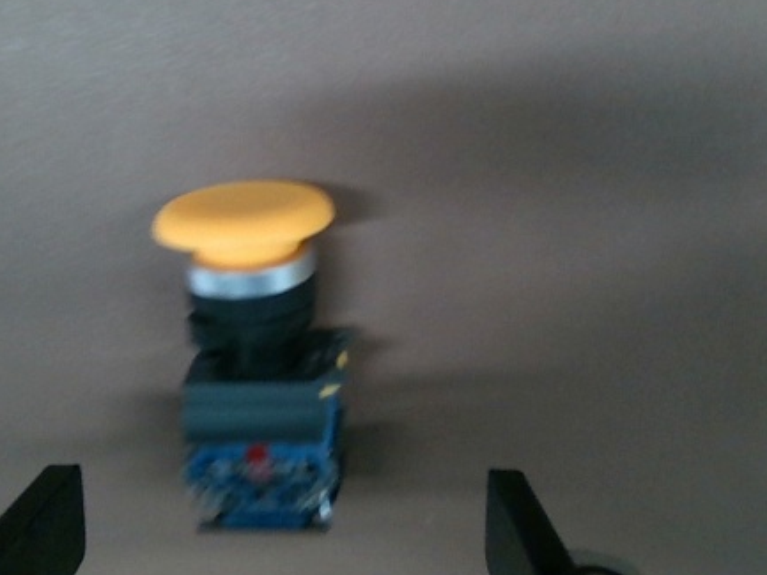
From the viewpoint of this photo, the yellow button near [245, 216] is 6 inches away.
